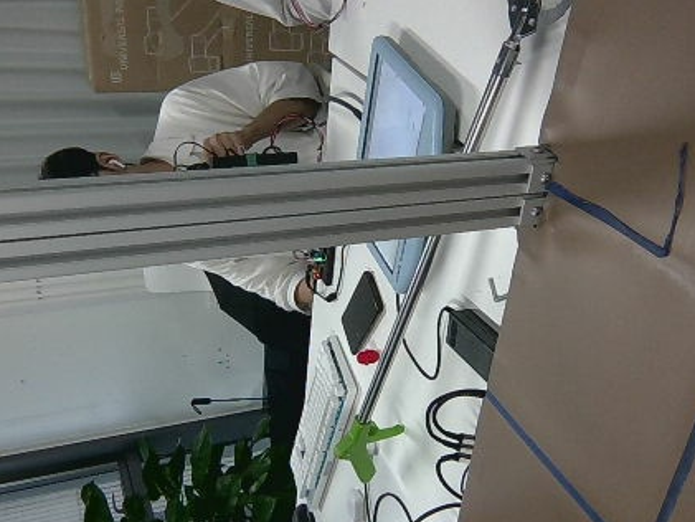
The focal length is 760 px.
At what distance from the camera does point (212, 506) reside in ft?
9.59

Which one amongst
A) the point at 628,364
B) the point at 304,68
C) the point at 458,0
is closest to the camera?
the point at 628,364

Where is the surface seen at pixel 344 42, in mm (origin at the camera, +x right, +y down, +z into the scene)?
(-5, -344, 1212)

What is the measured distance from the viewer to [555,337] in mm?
675

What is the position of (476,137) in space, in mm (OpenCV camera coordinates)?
(139, -133, 830)

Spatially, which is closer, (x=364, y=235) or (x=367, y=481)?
(x=364, y=235)

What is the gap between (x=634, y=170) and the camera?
22.30 inches

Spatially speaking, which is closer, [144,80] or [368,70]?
[368,70]

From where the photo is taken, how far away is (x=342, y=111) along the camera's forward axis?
49.36 inches

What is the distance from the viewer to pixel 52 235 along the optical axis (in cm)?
51.1

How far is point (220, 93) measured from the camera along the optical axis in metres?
1.66

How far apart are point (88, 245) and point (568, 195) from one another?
1.245 feet

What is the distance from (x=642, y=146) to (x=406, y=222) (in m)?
0.18

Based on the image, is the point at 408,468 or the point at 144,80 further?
the point at 144,80

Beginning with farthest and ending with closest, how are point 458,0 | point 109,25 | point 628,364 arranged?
1. point 109,25
2. point 458,0
3. point 628,364

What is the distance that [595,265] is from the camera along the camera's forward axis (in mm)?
616

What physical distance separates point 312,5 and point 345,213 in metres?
0.80

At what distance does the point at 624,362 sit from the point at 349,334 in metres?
0.73

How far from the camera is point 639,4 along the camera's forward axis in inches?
21.47

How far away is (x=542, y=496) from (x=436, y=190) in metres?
0.32

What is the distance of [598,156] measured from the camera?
23.62 inches

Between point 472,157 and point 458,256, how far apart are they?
0.33 m

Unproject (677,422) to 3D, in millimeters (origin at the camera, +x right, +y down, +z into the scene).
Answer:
(240, 117, 552)
